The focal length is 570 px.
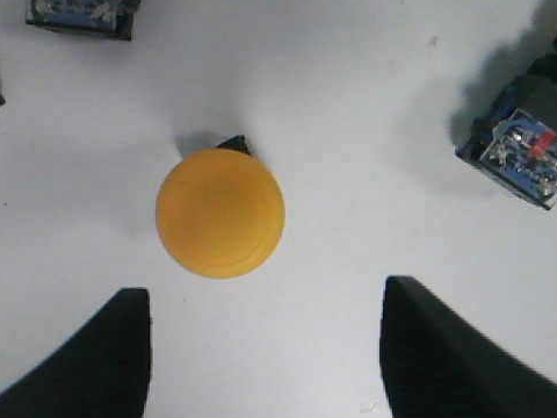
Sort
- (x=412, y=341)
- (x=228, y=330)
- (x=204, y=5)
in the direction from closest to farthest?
(x=412, y=341), (x=204, y=5), (x=228, y=330)

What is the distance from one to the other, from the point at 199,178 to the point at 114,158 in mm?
92

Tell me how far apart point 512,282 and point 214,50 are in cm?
16.6

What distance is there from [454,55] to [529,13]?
0.035m

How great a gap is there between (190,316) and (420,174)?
0.120 metres

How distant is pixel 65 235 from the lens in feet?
0.828

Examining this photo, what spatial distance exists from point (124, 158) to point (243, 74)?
6.3cm

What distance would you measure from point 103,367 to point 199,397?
0.190m

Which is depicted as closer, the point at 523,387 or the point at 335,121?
the point at 523,387

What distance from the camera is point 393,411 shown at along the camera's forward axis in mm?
115

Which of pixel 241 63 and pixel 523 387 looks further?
pixel 241 63

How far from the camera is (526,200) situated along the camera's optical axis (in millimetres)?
228

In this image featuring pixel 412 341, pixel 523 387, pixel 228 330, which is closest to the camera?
pixel 523 387

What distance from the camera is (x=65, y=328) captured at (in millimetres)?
259

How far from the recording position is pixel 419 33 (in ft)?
0.785

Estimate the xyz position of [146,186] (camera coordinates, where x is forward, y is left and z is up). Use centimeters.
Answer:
(24.9, 5.8, 1.0)

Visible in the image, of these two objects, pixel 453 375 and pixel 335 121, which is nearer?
pixel 453 375

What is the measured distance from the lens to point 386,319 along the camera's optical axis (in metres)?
0.121

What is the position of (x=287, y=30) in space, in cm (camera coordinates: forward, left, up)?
(24.0, -0.4, 7.6)

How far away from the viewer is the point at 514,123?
0.692ft

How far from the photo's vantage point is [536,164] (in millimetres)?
213

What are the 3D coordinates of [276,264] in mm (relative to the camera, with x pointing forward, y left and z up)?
(254, 1, -24)

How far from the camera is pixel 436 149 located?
246mm
